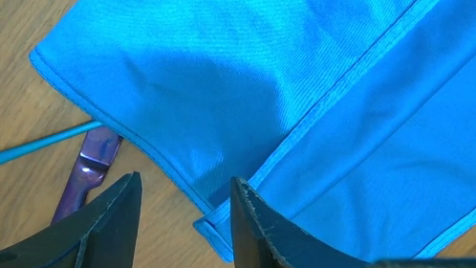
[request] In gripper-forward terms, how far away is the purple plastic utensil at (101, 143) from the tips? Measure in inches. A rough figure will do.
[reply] 2 inches.
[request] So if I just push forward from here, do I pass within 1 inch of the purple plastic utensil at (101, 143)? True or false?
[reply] False.
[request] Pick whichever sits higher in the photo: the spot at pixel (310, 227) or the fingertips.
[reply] The fingertips.
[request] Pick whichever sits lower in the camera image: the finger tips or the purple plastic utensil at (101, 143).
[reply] The finger tips.
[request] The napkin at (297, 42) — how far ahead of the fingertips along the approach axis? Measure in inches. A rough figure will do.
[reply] 3 inches.
